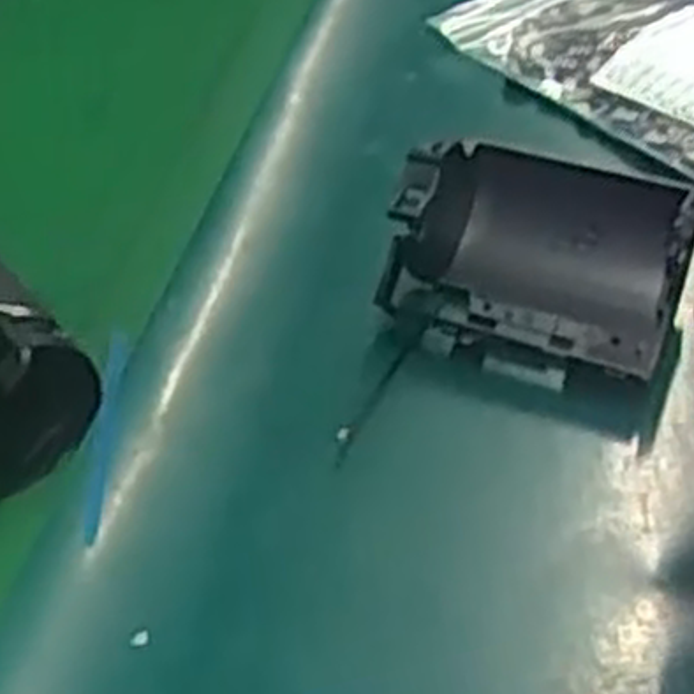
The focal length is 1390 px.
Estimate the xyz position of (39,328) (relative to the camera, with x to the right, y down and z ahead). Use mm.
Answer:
(-74, -4, 330)

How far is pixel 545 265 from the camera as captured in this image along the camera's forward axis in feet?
1.209

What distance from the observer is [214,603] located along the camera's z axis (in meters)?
0.301

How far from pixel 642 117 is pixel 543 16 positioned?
0.066 meters

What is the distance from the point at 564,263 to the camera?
0.369 m

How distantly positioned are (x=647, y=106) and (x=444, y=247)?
0.085 m

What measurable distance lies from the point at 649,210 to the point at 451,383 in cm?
7.5

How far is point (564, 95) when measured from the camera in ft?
1.413

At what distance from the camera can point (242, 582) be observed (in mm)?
306

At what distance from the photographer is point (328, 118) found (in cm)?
41.2

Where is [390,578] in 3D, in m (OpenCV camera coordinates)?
(0.009, 0.052, 0.312)

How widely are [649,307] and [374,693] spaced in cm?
12.4

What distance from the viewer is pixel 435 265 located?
1.220 ft

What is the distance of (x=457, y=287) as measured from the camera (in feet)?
1.197

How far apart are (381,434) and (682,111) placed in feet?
0.467

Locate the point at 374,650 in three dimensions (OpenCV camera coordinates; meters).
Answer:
(0.006, 0.065, 0.301)

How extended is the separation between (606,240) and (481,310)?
1.70 inches

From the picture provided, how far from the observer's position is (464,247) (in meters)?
0.372
